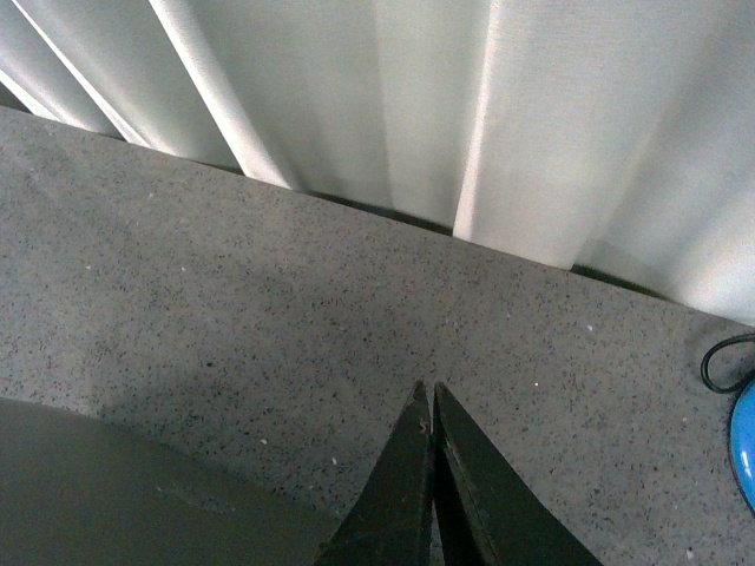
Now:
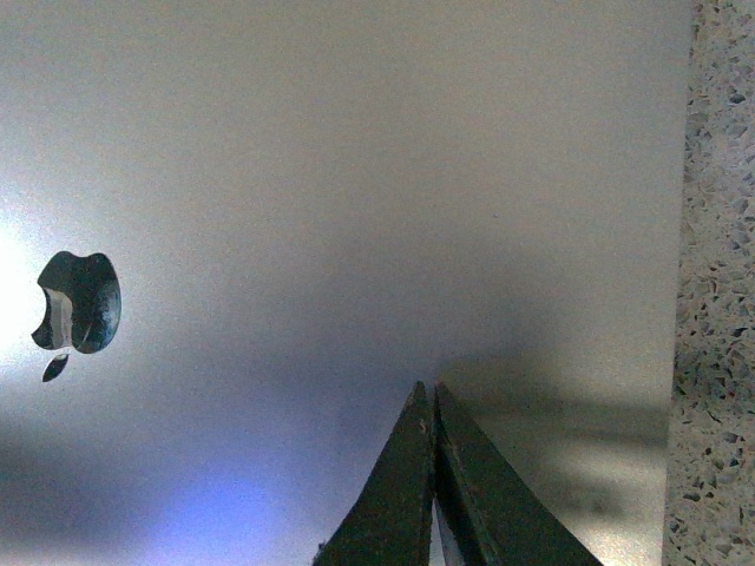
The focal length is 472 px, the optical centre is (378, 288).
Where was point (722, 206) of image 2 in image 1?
out of view
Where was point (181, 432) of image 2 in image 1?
out of view
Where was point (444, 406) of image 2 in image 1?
on the gripper
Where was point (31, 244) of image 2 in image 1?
out of view
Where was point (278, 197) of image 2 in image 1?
out of view
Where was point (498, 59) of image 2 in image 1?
out of view
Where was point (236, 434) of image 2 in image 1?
out of view
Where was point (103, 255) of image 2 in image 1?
out of view
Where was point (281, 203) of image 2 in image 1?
out of view
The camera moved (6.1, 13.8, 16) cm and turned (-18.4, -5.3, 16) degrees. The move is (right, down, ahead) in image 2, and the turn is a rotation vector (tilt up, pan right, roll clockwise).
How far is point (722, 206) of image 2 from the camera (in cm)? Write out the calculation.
Match in image 1: out of view, so can't triangulate
Depth by eye ≈ 11.1 cm
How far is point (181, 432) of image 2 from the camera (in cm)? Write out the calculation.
Match in image 1: out of view, so can't triangulate
Depth by eye ≈ 10.7 cm
